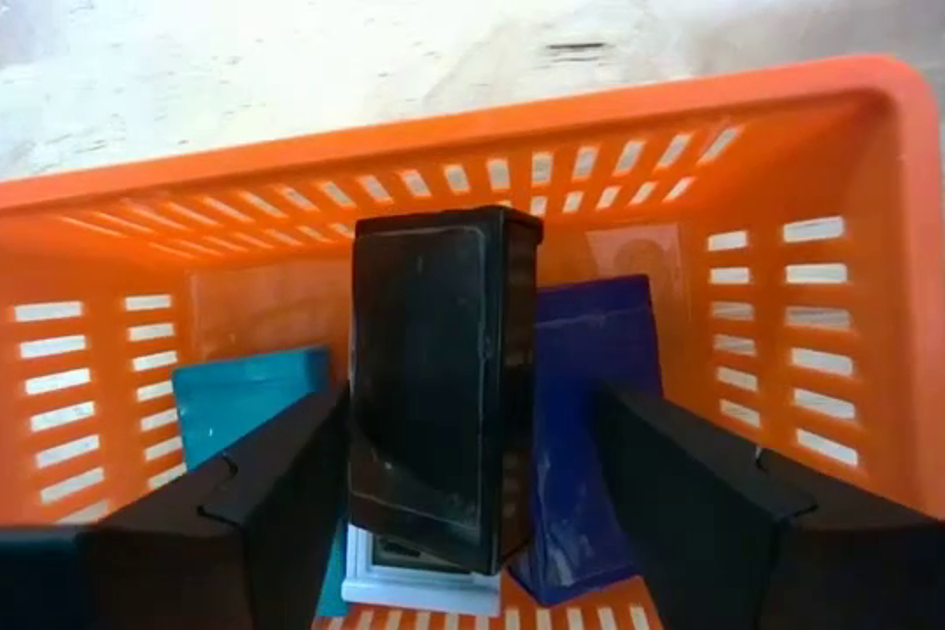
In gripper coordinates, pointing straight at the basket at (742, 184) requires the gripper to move up.
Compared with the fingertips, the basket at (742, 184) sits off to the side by 5 centimeters right.
